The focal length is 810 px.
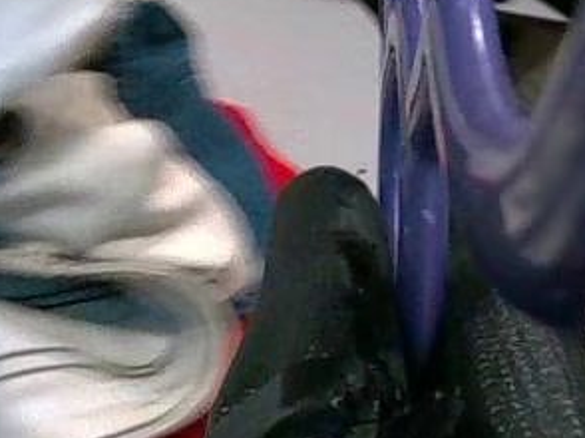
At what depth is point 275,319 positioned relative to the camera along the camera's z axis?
0.227ft

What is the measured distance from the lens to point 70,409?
23.8 cm

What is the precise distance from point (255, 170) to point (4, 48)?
126 mm

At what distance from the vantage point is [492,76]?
0.067m

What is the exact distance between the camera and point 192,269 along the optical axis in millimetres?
269

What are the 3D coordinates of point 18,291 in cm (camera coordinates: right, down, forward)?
(-8.2, 2.1, 24.8)

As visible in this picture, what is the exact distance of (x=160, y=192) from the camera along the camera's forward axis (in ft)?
0.843

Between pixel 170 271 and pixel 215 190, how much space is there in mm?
41

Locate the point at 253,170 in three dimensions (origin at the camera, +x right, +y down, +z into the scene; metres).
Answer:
(-0.015, -0.020, 0.321)

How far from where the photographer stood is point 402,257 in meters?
0.077

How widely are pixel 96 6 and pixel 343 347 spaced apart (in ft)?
0.576

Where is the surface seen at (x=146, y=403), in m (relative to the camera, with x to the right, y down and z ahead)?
(-0.042, 0.053, 0.242)

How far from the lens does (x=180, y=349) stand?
0.834 feet

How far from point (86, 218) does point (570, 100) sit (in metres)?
0.213

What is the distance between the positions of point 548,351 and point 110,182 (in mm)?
198

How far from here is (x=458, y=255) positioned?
0.072 m

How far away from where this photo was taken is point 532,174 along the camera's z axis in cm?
5.9
